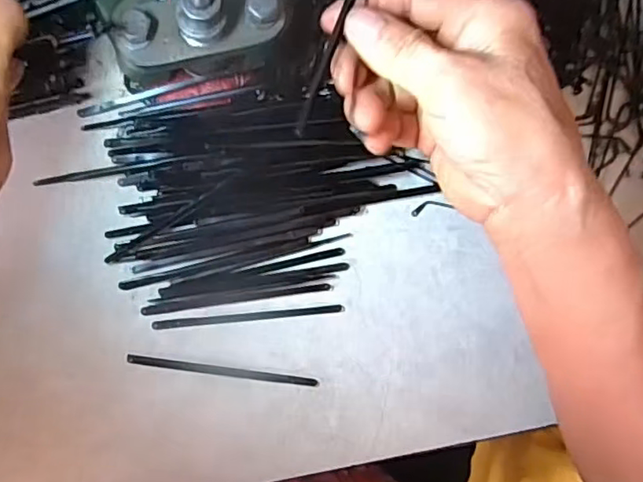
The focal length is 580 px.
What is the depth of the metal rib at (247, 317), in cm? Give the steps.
Edges: (151, 325), (343, 308)
True size ≈ 10.3 cm
Size in the image = √((343 - 151)² + (325 - 308)²) = 193 px
Depth = focal length · true size / size in the image = 580 · 10.3 / 193 = 31.0 cm
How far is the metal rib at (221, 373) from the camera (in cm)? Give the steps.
Edges: (126, 359), (319, 384)
True size ≈ 10.3 cm
Size in the image = √((319 - 126)² + (384 - 359)²) = 195 px
Depth = focal length · true size / size in the image = 580 · 10.3 / 195 = 30.6 cm
